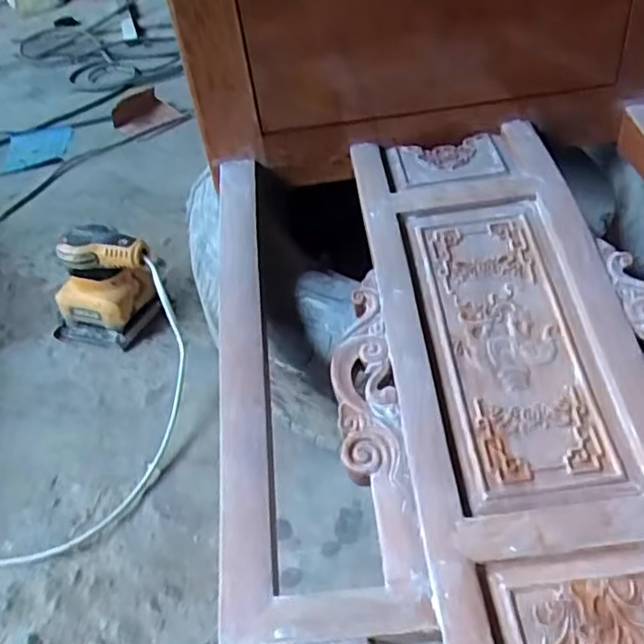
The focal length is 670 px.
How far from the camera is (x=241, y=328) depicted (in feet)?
1.69

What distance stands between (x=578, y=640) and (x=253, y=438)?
0.756ft

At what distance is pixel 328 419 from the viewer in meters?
0.60

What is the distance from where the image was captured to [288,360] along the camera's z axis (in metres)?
0.57

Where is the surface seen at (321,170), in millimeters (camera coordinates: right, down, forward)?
(-1, -149, 657)

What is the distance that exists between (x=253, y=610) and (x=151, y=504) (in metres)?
0.29

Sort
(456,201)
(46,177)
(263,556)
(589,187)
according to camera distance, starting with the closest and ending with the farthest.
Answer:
1. (263,556)
2. (456,201)
3. (589,187)
4. (46,177)

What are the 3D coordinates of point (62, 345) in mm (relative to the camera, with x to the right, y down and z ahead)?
(-316, 29, 814)

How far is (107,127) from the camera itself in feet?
3.96

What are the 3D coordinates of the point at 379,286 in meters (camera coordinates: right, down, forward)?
(0.045, -0.027, 0.513)

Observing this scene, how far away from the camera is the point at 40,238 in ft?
3.30

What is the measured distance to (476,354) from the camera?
19.04 inches

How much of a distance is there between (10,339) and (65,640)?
1.333 feet

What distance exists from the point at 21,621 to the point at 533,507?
455 mm

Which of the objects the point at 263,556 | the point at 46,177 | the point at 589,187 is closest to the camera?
the point at 263,556

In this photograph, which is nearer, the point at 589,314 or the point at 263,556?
the point at 263,556

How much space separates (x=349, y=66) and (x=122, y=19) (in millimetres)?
1121

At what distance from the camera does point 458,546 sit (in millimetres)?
399

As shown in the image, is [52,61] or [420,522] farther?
[52,61]

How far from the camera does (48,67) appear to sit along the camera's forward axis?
57.80 inches

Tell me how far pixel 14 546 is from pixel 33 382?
8.25 inches

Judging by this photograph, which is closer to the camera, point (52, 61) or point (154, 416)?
point (154, 416)

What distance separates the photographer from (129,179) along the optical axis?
3.577ft
